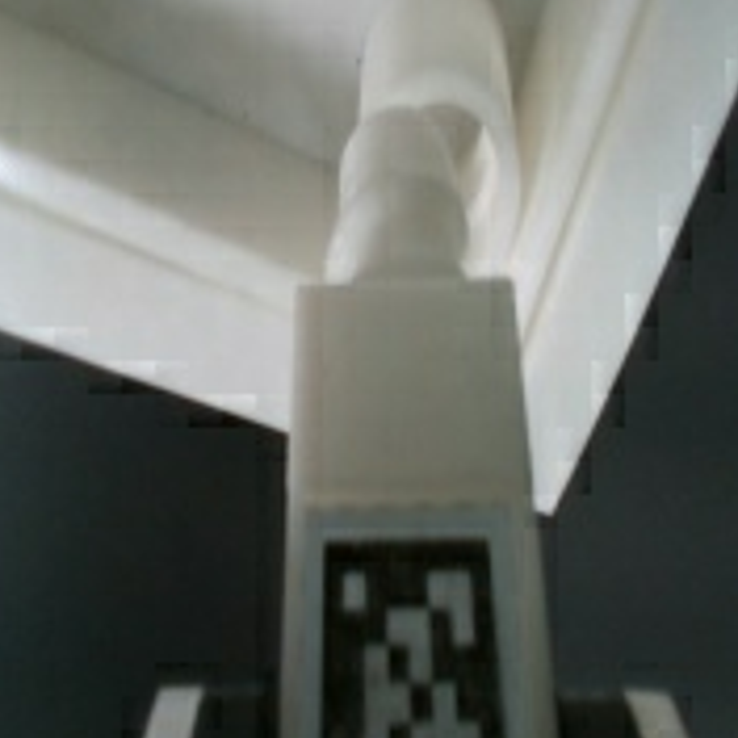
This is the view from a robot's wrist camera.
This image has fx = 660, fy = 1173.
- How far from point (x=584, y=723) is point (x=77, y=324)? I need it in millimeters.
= 116
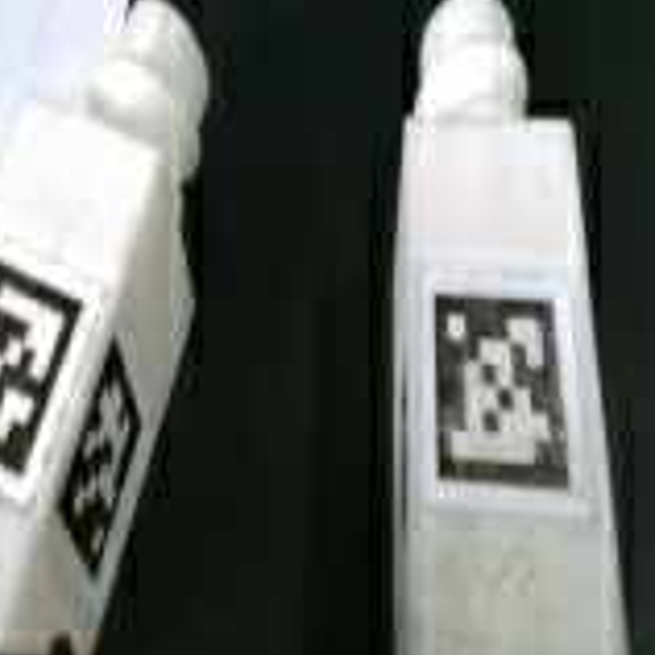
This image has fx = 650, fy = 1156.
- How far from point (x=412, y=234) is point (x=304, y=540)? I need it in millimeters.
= 40
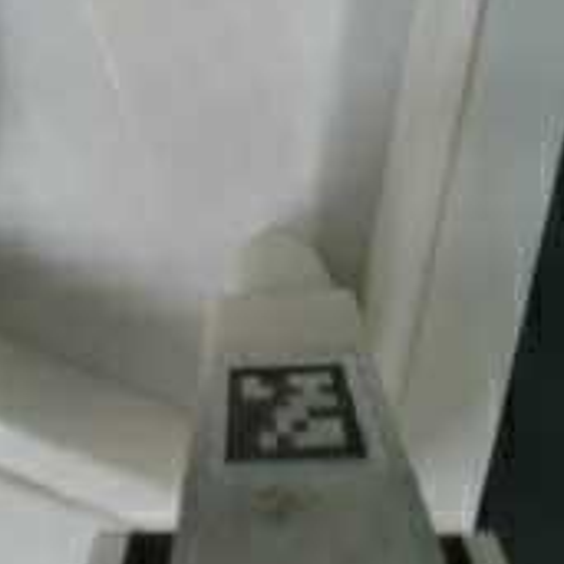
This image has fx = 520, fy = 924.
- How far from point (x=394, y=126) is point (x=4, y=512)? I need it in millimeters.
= 106
